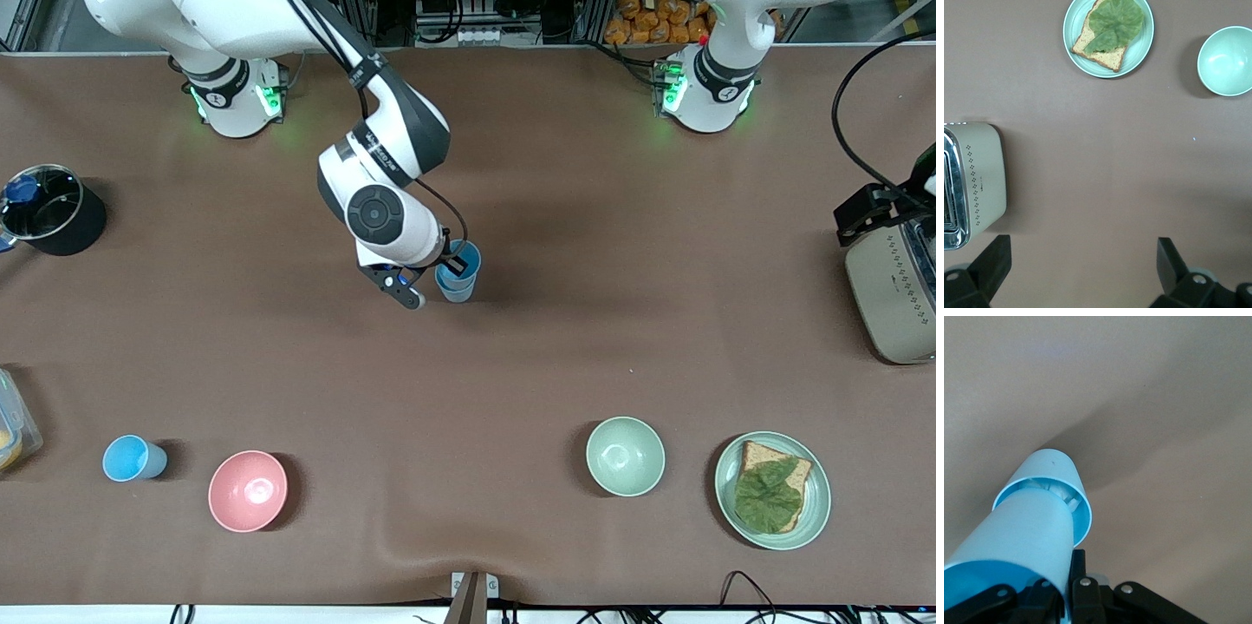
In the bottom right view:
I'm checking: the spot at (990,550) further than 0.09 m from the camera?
Yes.
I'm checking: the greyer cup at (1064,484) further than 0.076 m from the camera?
Yes.
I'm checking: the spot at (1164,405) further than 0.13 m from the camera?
Yes.
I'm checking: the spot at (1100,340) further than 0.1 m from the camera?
Yes.
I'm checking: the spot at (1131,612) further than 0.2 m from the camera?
No.
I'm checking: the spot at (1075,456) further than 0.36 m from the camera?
No.
